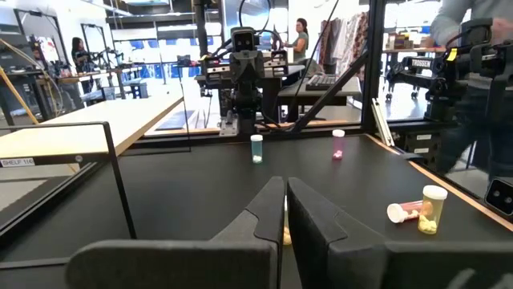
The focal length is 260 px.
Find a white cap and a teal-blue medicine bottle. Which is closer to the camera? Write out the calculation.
White cap: at (434, 192), depth ≈ 33.8 cm
Teal-blue medicine bottle: at (257, 139), depth ≈ 59.3 cm
Compare the depths: 33.8 < 59.3
Closer to the camera: white cap
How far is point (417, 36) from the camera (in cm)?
399.9
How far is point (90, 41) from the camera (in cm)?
386.9
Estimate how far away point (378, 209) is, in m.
0.412
